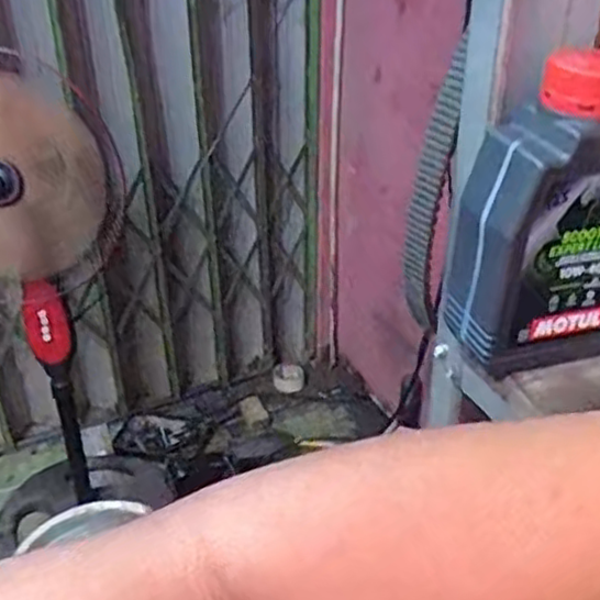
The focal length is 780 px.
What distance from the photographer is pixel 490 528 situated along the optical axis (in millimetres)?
227

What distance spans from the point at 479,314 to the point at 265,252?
1.593 meters

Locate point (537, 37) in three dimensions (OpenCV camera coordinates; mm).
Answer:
(147, -162, 483)

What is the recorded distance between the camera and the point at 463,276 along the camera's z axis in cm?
49.5

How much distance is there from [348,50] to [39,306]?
861 mm

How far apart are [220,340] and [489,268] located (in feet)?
5.742

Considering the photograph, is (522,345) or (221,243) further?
(221,243)

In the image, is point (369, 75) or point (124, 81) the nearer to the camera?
point (124, 81)

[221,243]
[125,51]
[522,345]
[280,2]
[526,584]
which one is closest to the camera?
[526,584]

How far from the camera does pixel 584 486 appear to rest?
234 mm

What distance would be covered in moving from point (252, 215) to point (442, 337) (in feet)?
4.713

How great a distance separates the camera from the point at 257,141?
5.912 ft

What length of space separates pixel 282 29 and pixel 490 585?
1620 millimetres

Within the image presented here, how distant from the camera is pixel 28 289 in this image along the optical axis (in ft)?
4.756

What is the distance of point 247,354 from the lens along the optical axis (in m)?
2.234

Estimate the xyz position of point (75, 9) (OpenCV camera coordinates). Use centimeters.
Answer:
(-37.7, -48.7, 135.0)

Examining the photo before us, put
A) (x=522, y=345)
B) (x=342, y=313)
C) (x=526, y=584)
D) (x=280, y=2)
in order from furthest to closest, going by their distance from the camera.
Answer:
1. (x=342, y=313)
2. (x=280, y=2)
3. (x=522, y=345)
4. (x=526, y=584)

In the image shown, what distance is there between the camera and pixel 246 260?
204.8 cm

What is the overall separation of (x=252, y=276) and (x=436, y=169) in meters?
1.593

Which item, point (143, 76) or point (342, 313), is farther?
point (342, 313)

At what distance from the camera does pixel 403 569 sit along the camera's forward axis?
22.4 centimetres

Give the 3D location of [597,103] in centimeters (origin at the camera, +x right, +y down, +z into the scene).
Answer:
(15.7, -10.3, 40.9)

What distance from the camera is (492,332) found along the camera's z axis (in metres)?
0.470
